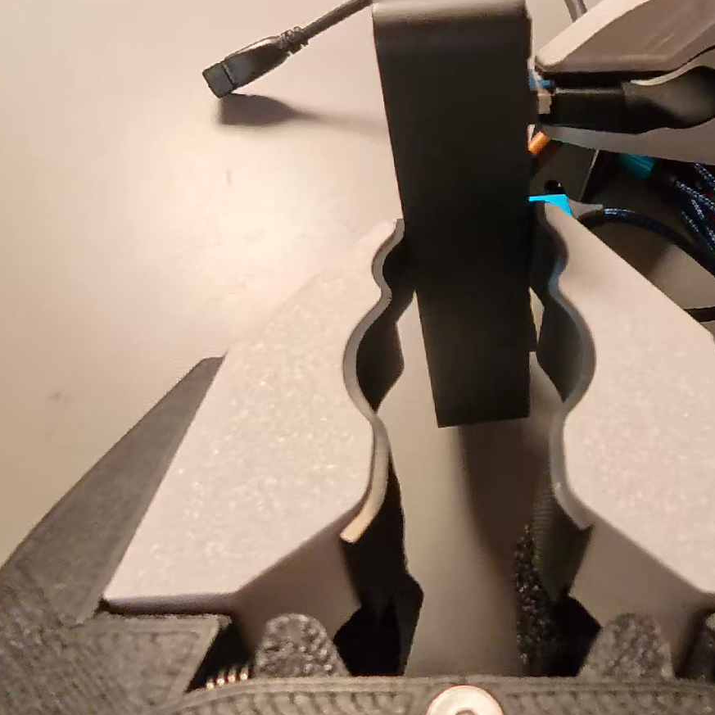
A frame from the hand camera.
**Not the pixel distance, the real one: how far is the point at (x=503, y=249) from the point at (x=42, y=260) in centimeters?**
It comes to 16.1 cm.

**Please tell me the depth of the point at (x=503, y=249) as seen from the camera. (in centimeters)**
12.4 cm or so.

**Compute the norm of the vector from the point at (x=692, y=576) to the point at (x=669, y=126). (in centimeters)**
11.5 cm or so.

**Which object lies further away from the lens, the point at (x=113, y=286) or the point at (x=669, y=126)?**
The point at (x=113, y=286) is farther.

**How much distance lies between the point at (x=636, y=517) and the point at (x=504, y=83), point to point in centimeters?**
Roughly 6.8 cm.

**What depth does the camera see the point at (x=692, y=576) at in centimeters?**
6.3 cm.

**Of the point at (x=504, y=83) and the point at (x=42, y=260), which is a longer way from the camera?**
The point at (x=42, y=260) is further away.

